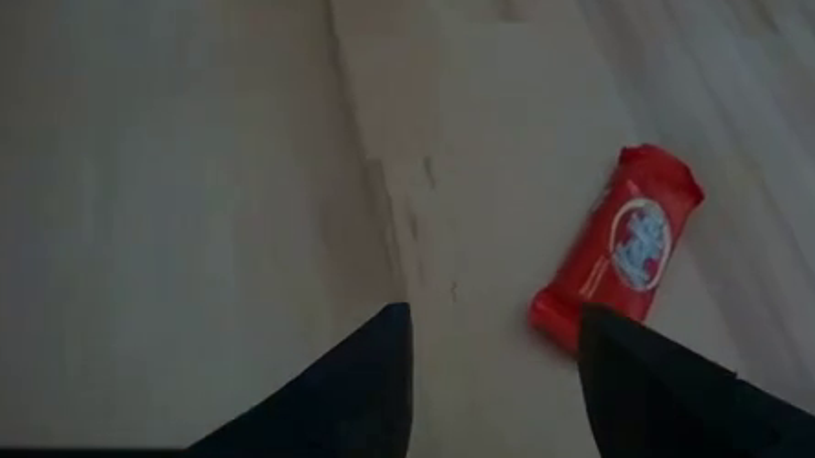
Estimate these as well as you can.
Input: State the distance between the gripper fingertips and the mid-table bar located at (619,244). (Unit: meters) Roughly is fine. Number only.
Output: 0.10
